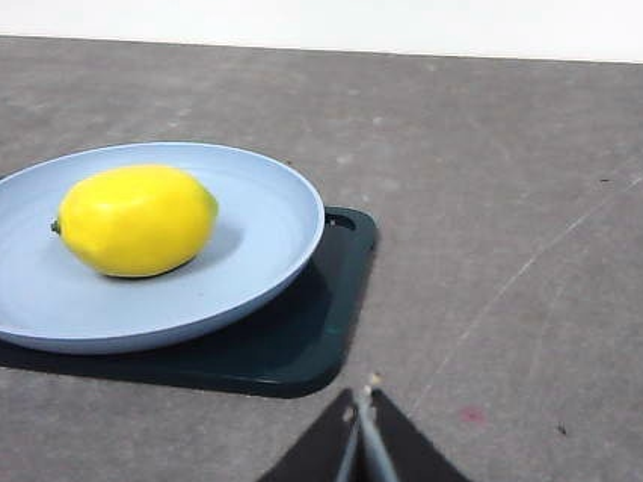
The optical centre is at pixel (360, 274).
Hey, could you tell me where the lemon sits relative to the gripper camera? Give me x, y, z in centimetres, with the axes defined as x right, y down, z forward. (-10.6, -2.6, 32.6)
